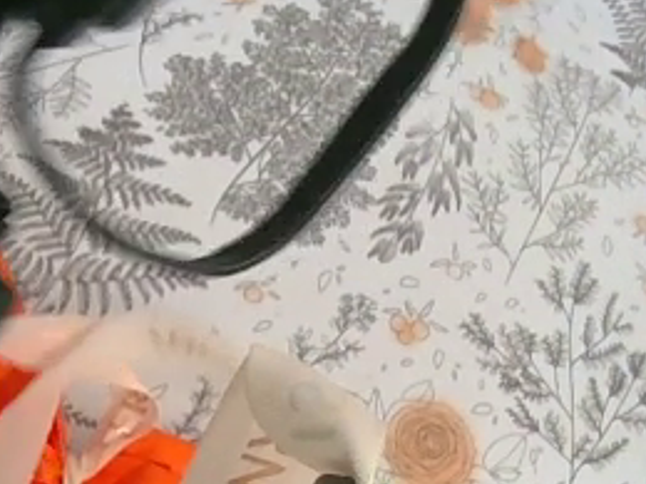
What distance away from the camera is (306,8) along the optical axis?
0.486 meters

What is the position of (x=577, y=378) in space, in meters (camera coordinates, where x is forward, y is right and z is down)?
(0.421, 0.112, 0.060)

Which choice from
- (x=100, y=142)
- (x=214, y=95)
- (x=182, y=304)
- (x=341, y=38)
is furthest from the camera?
(x=341, y=38)

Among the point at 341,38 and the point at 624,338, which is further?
the point at 341,38

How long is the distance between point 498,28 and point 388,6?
0.202 ft

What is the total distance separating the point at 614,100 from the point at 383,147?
14.8 cm

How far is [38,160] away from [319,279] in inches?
4.75

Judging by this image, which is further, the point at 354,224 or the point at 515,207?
the point at 515,207

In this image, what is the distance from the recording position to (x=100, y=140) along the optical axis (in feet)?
1.340

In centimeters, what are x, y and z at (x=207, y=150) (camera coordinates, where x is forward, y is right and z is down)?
(42.3, -4.8, -3.8)

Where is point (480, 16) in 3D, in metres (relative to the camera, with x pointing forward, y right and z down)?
(0.525, 0.082, -0.116)

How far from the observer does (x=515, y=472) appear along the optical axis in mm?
386

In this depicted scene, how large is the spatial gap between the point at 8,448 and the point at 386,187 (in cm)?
22.6

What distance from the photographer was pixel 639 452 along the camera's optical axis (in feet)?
1.346

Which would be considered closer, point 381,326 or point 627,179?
point 381,326

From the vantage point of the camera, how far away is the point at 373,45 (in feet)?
1.598

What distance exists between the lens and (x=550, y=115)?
0.502m

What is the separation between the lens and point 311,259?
41.0 centimetres

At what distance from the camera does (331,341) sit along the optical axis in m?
0.392

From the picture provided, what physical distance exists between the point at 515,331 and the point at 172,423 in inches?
6.45

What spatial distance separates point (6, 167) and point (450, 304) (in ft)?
0.620

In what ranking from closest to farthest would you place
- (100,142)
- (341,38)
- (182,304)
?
1. (182,304)
2. (100,142)
3. (341,38)

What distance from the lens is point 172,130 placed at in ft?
1.386
